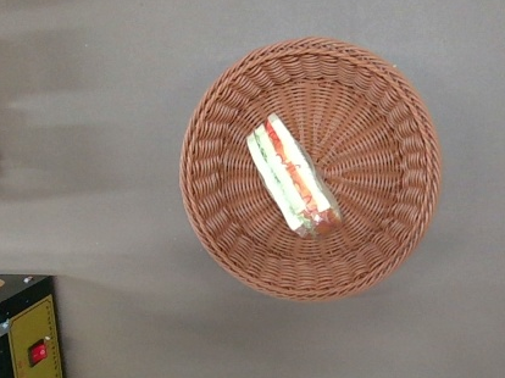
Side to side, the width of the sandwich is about 5.3 cm.
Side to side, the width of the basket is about 29.0 cm.
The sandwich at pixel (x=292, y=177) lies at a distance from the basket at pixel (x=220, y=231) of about 13.2 cm.
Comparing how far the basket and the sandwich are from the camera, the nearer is the sandwich.
